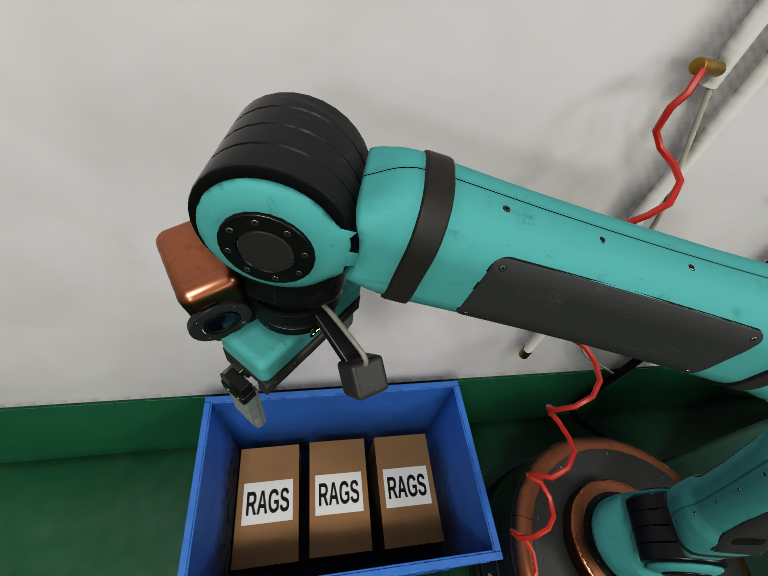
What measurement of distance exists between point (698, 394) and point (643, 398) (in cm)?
26.5

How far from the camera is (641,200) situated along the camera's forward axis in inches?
26.67

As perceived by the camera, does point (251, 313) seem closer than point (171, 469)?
Yes

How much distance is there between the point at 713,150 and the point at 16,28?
2.955 feet

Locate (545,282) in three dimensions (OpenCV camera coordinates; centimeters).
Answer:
(8.5, -0.3, 20.6)

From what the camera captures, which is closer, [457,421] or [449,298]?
[449,298]

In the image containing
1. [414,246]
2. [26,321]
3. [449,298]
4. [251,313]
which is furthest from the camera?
[26,321]

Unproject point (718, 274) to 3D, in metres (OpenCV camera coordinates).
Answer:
(0.188, -0.008, 0.220)

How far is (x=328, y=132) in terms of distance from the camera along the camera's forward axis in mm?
196

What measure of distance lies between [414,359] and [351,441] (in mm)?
390

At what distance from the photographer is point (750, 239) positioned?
2.653 feet

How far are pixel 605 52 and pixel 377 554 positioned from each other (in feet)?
4.456

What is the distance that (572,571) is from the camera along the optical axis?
0.890m

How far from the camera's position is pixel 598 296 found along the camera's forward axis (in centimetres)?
21.1

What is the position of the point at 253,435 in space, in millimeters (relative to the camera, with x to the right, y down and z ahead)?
(-412, 465, 1234)

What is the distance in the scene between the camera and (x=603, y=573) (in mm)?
853

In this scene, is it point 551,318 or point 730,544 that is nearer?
point 551,318

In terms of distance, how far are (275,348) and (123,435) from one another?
1239 millimetres

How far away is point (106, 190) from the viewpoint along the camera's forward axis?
53.2cm

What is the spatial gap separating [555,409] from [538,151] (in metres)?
0.385

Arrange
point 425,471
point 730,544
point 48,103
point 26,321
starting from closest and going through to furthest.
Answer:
1. point 48,103
2. point 730,544
3. point 26,321
4. point 425,471

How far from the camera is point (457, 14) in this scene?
1.370 feet

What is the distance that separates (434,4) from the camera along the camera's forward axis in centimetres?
40.8
